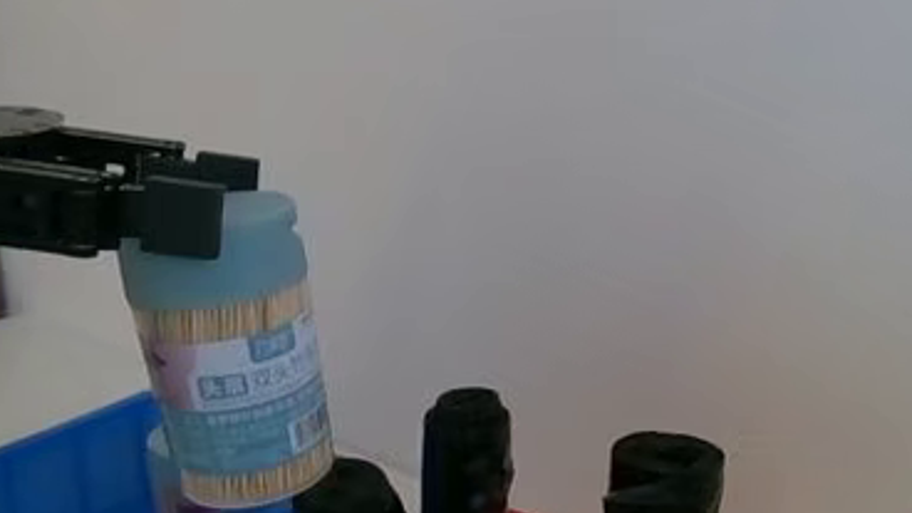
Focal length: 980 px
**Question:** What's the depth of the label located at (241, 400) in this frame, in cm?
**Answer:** 26.6 centimeters

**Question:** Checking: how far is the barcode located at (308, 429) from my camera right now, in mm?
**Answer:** 282 millimeters

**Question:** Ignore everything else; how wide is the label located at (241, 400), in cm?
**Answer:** 4.3 centimeters

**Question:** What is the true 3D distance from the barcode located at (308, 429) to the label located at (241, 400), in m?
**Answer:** 0.024 meters

